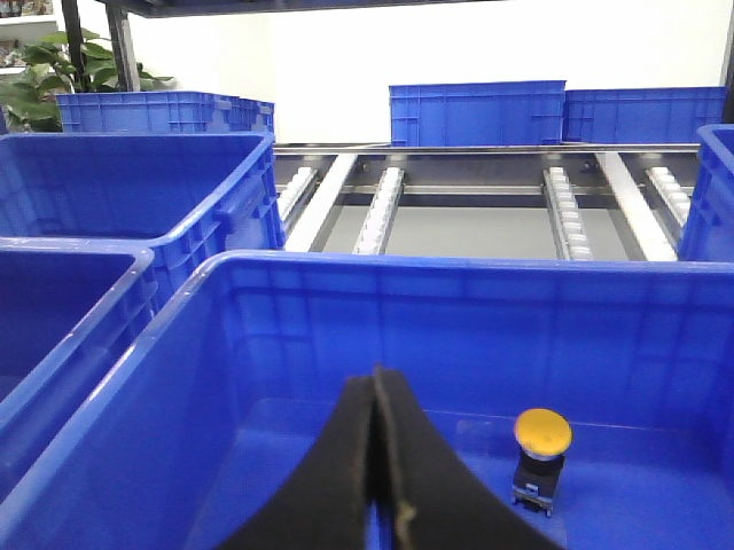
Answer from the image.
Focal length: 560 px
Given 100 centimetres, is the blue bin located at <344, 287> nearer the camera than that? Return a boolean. true
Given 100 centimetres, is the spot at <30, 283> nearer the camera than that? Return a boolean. true
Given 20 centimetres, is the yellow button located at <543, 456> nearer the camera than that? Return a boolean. false
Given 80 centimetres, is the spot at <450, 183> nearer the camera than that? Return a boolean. false
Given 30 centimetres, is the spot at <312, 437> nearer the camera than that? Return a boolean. false
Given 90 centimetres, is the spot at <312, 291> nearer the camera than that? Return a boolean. true
